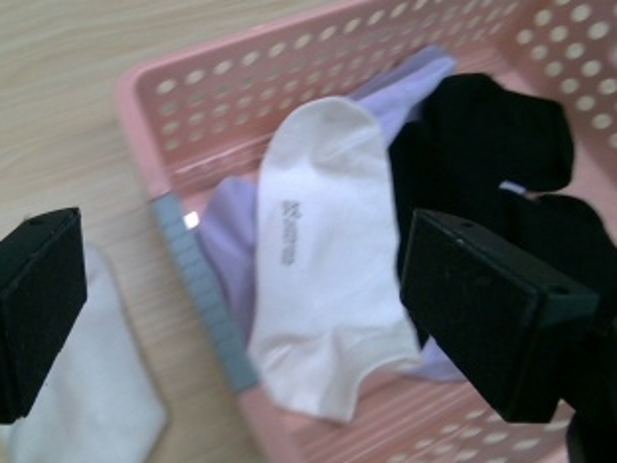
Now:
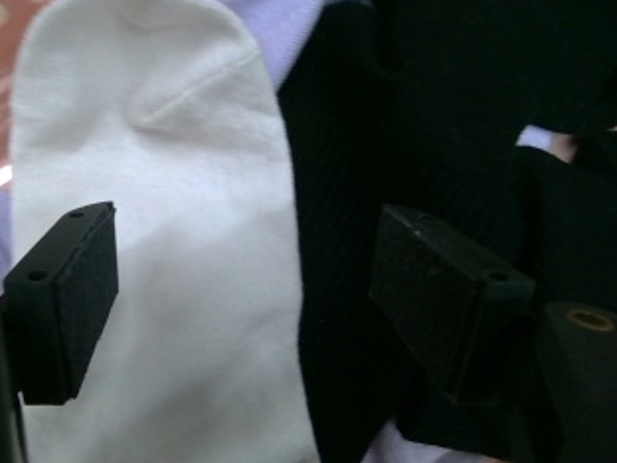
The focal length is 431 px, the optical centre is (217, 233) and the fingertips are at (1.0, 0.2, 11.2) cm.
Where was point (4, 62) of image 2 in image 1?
[263, 128]
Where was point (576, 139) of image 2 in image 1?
[540, 196]
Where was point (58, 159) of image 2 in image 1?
[279, 174]
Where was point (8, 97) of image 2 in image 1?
[269, 142]
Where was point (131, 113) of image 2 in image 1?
[316, 156]
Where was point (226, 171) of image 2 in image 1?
[358, 186]
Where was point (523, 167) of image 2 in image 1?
[506, 199]
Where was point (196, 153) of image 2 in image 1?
[344, 177]
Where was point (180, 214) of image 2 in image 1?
[335, 205]
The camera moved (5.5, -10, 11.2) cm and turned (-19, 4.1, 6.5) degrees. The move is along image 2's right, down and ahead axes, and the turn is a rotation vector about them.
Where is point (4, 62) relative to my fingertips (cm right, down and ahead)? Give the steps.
Match in image 1: (263, 128)
Lens distortion: small
Corrected for the turn = (263, 128) rotated by (19, -4.1, -6.5) degrees = (213, -46)
Disparity in x = 213 - 4 = 209 px
Pixels from centre = 213 - 217 = -4 px
Depth = (focal length * move right - pixels from centre * move ahead) / disparity = (431 * 5.5 - (-4) * 11.2) / 209 = (2370.5 - (-44.8)) / 209 = 2415.3 / 209 = 11.6 cm
Right of the camera = (x - centre x) * depth / focal length = (4 - 217) * 11.6 / 431 = -5.7 cm
Down from the camera = (y - centre y) * depth / focal length = (62 - 233) * 11.6 / 431 = -4.6 cm
From the fingertips = (right, down, depth) - fingertips = (-5.7, -4.6, 11.6) - (1.0, 0.2, 11.2) = (-6.7, -4.8, 0.4) cm
Between the fingers? no
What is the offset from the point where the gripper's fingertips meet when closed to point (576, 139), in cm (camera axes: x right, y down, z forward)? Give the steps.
Match in image 1: (540, 196)
Lens distortion: small
Corrected for the turn = (540, 196) rotated by (19, -4.1, -6.5) degrees = (509, 10)
Disparity in y = 10 - 139 = -129 px
Pixels from centre = 10 - 233 = -223 px
Depth = (focal length * move down - pixels from centre * move ahead) / disparity = (431 * (-10) - (-223) * 11.2) / (-129) = (-4310 - (-2497.6)) / (-129) = -1812.4 / (-129) = 14.0 cm
Right of the camera = (x - centre x) * depth / focal length = (576 - 217) * 14.0 / 431 = 11.7 cm
Down from the camera = (y - centre y) * depth / focal length = (139 - 233) * 14.0 / 431 = -3.1 cm
From the fingertips = (right, down, depth) - fingertips = (11.7, -3.1, 14.0) - (1.0, 0.2, 11.2) = (10.7, -3.3, 2.8) cm
Between the fingers? no
